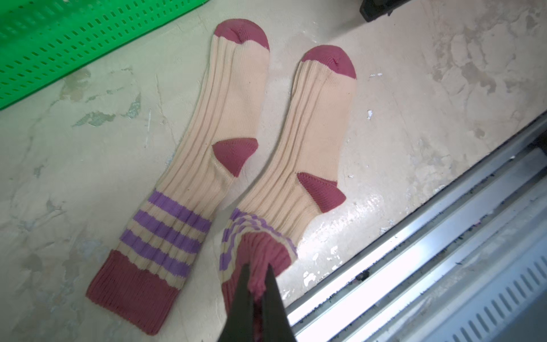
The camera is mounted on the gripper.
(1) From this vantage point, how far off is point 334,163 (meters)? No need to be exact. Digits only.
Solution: 0.21
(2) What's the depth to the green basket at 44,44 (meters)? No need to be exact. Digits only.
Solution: 0.17
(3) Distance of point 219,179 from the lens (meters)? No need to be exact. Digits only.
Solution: 0.20
